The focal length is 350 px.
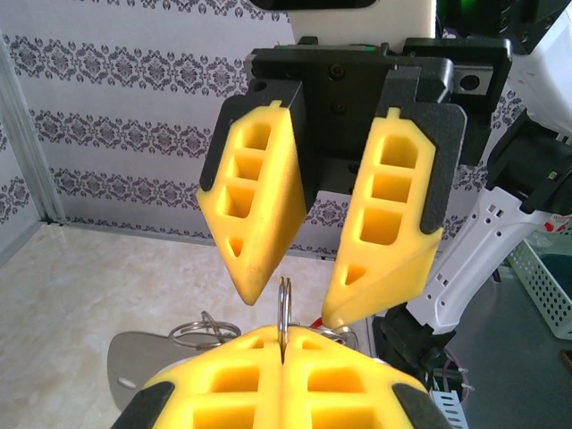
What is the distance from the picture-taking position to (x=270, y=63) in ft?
0.430

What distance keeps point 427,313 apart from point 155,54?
0.605 metres

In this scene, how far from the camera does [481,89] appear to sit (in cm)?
12.2

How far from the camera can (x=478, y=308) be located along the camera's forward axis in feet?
2.228

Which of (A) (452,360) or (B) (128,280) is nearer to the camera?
(A) (452,360)

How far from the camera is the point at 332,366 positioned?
72mm

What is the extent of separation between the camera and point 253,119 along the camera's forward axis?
12.0 cm

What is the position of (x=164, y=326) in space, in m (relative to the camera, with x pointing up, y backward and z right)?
(-0.186, -0.597, -0.198)

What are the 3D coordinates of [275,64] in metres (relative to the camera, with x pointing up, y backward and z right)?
(0.057, -0.131, -0.002)

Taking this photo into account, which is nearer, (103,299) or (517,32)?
(517,32)

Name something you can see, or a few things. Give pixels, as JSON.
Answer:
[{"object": "small silvery split ring", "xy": [284, 305]}]

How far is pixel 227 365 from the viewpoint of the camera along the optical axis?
72 mm

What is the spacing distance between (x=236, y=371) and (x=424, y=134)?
0.268ft

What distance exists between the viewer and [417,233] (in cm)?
9.4

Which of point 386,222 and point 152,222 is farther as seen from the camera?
point 152,222

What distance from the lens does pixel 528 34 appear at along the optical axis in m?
0.203

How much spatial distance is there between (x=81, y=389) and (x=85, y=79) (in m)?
0.537

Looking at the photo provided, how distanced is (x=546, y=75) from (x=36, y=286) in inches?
30.92
